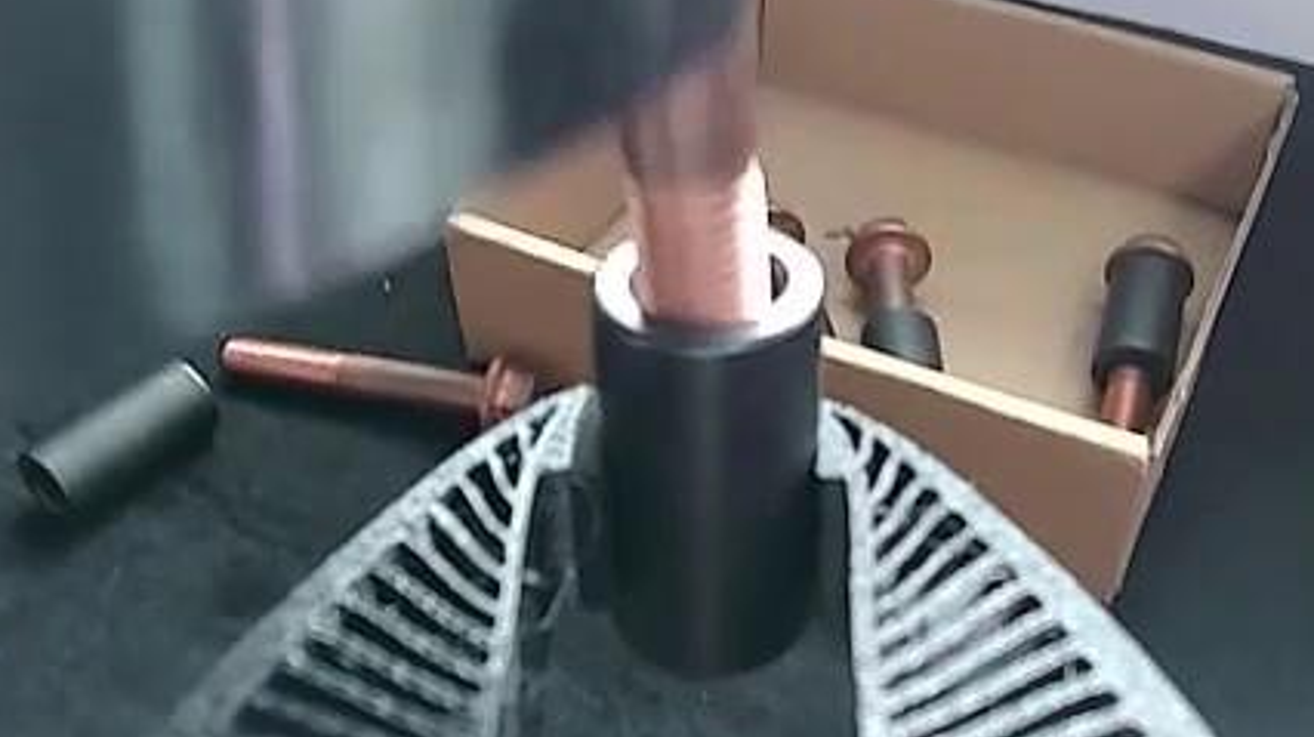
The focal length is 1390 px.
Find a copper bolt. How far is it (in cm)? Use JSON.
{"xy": [889, 254], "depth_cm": 33.0}
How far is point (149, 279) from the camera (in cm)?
6.1
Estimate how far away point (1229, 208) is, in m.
0.37
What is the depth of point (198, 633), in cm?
26.0
